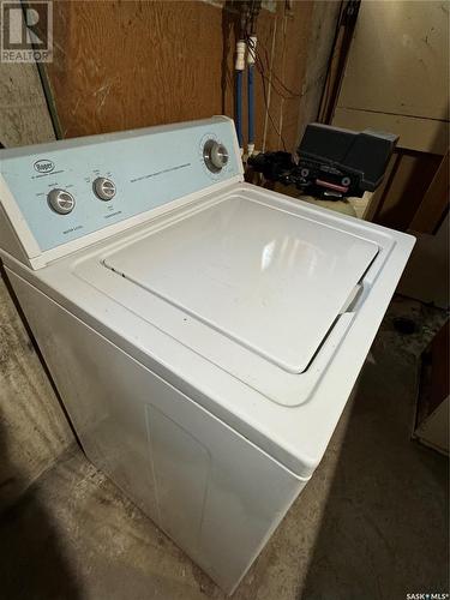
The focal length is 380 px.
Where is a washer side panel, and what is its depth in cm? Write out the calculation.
Pixel: (163, 447)
Edges: (7, 269), (262, 547)
Size in pixels = √((262 - 7)² + (547 - 269)²) = 377 px
Real size ≈ 68.7 cm
Distance from the camera = focal length · real size / size in pixels = 380 · 68.7 / 377 = 69.2 cm
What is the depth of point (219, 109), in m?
1.147
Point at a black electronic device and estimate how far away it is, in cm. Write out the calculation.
Pixel: (330, 162)
Edges: (253, 169), (390, 156)
Size in pixels = √((390 - 253)² + (169 - 156)²) = 138 px
Real size ≈ 41.0 cm
Distance from the camera = focal length · real size / size in pixels = 380 · 41.0 / 138 = 112.9 cm
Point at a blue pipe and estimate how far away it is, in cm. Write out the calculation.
Pixel: (251, 103)
Edges: (250, 64), (251, 143)
Size in pixels = √((251 - 250)² + (143 - 64)²) = 79 px
Real size ≈ 24.6 cm
Distance from the camera = focal length · real size / size in pixels = 380 · 24.6 / 79 = 118.3 cm
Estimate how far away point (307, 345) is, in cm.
58.2
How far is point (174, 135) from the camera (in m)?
0.845
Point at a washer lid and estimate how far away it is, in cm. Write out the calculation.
Pixel: (251, 275)
Edges: (112, 253), (352, 292)
Size in pixels = √((352 - 112)² + (292 - 253)²) = 243 px
Real size ≈ 45.1 cm
Distance from the camera = focal length · real size / size in pixels = 380 · 45.1 / 243 = 70.5 cm
